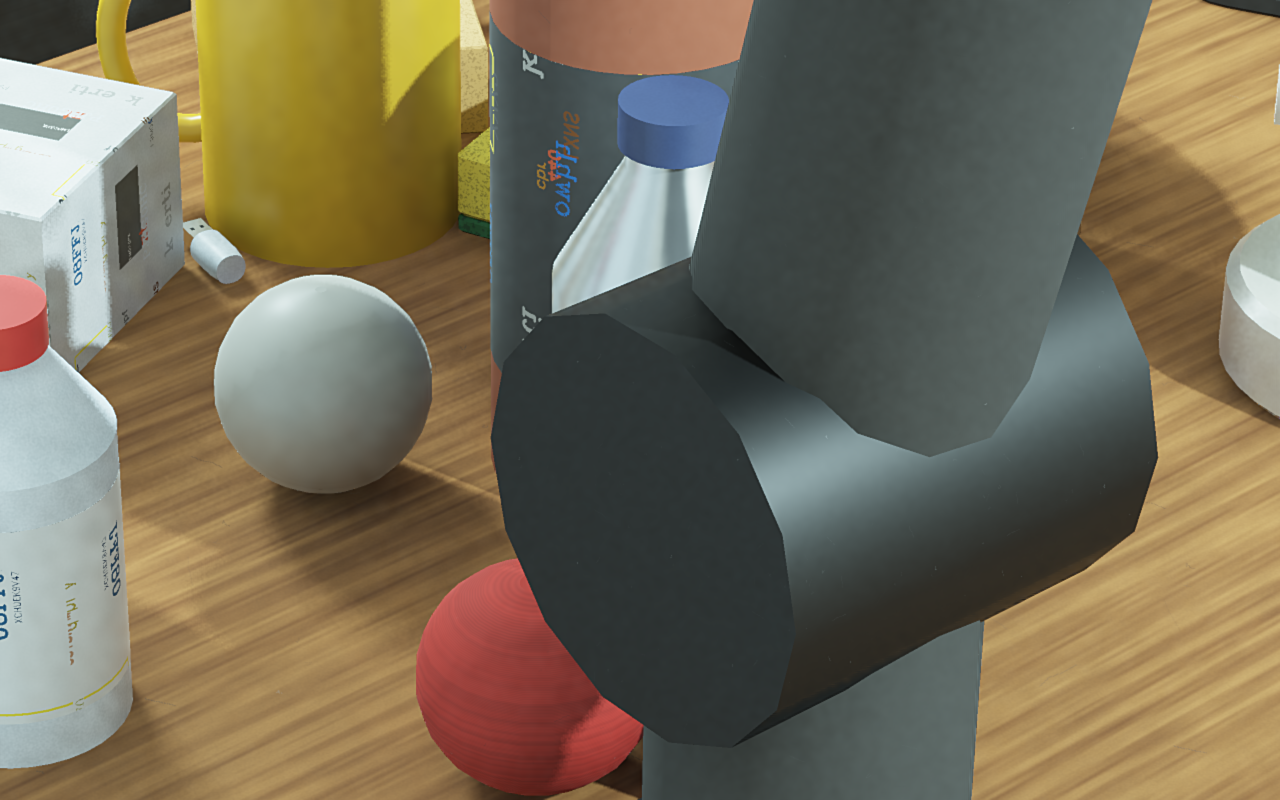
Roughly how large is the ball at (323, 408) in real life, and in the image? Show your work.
Physical size ≈ 6.6 cm
Edge pixels: (323, 275), (323, 493)
Size in the image = 493 - 275 = 218 px
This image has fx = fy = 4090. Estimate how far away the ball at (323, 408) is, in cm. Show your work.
Distance from the camera = focal length × physical size / size in the image = 4090 × 6.6 / 218 = 123.8 cm
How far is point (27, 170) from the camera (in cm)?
129.5
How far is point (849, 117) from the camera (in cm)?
84.4
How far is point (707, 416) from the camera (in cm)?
88.6
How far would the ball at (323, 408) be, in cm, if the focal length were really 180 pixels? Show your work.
Distance from the camera = focal length × physical size / size in the image = 180 × 6.6 / 218 = 5.4 cm
